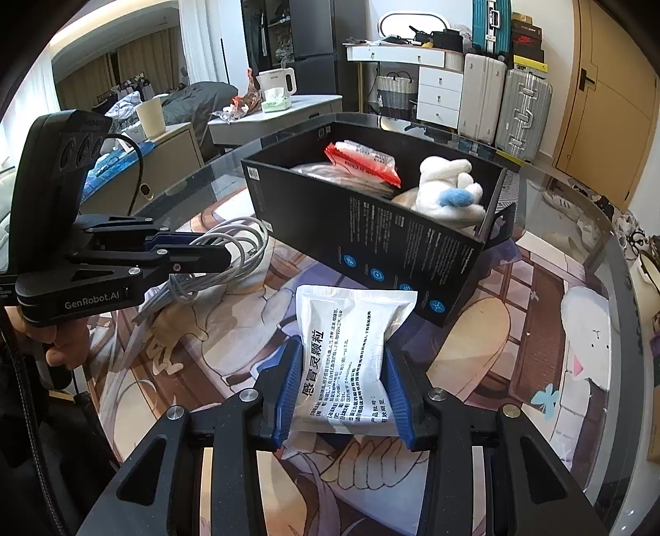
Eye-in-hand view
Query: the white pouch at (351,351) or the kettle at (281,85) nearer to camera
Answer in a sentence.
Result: Of the white pouch at (351,351) and the kettle at (281,85), nearest the camera position is the white pouch.
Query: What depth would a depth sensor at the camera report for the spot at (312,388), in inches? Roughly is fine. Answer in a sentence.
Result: The spot at (312,388) lies at roughly 5 inches from the camera.
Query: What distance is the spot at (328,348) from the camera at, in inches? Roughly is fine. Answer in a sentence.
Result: The spot at (328,348) lies at roughly 5 inches from the camera.
